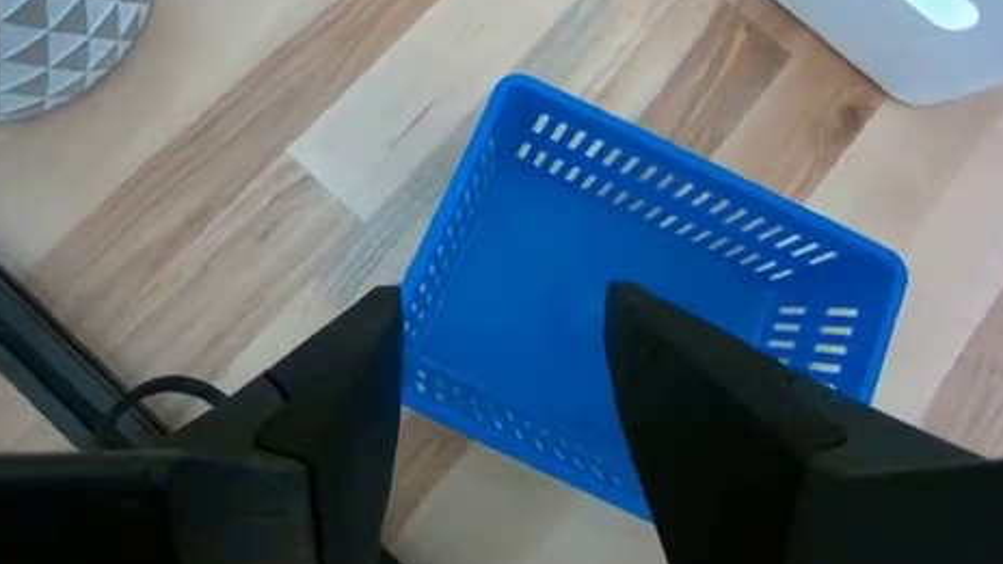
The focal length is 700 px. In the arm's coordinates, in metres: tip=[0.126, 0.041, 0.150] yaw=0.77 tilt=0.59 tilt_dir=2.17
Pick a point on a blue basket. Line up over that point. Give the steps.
Blue basket: pixel (584, 208)
Where the gripper would land: (420, 341)
Gap right in the picture ≈ 0.067 m
Gap up in the picture ≈ 0.053 m
Picture right, in the arm's axes = (cos(yaw), sin(yaw)) = (cos(0.77), sin(0.77)) = (0.718, 0.696)
Picture up, in the arm's axes = (-sin(yaw), cos(yaw)) = (-0.696, 0.718)
Move = gap right × picture right + gap up × picture up = 0.067 × (0.718, 0.696) + 0.053 × (-0.696, 0.718) = (0.011, 0.085) m
Goal = tip + move = (0.126, 0.041) + (0.011, 0.085) = (0.137, 0.126) m
Distance to move = √(0.011² + 0.085²) = 0.086 m
Lined up to begin with (within 0.02 m)? 0.086 ≥ 0.02, so no
